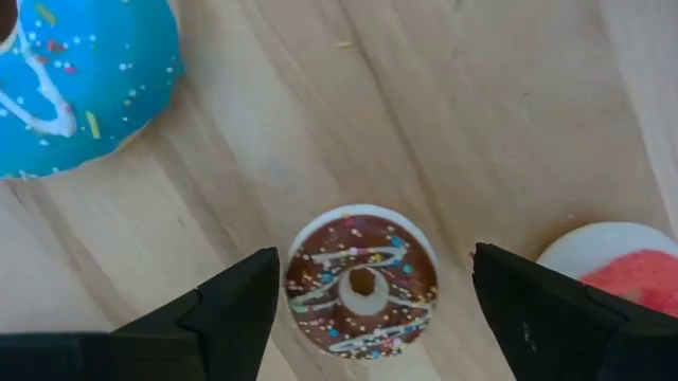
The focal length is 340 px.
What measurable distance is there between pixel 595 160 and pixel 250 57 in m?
0.11

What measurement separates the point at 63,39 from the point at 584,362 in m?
0.12

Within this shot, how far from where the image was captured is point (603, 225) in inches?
4.17

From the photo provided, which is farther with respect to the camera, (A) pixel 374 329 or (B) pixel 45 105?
(A) pixel 374 329

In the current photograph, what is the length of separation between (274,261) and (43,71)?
0.07m

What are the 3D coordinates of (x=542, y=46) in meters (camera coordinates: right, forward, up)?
(0.061, 0.102, 0.045)

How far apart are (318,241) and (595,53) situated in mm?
101

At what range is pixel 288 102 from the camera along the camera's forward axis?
0.10 meters

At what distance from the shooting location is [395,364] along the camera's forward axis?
0.12 m

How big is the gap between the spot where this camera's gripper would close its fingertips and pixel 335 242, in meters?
0.02

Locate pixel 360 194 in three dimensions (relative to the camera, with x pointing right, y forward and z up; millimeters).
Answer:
(6, 111, 0)

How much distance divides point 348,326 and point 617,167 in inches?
3.95

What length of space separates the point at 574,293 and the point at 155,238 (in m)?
0.12

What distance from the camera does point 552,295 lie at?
70mm

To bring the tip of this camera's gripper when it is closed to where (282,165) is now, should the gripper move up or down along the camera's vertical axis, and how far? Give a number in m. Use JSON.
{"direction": "up", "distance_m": 0.028}

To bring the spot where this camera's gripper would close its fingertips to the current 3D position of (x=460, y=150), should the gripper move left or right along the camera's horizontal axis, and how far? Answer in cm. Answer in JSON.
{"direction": "right", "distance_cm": 2.7}

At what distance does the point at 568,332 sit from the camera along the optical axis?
66 mm

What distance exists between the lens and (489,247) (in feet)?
0.33

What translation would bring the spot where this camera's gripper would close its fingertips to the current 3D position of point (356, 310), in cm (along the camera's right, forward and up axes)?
(-0.6, -0.7, -1.6)

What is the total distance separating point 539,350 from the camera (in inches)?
2.94

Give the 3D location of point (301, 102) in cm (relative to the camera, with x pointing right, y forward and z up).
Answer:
(-1.2, 10.5, 2.8)

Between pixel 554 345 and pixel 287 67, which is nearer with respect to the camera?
pixel 554 345

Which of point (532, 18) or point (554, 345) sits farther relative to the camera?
point (532, 18)

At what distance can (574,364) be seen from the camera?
0.07 metres

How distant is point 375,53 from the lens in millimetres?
102
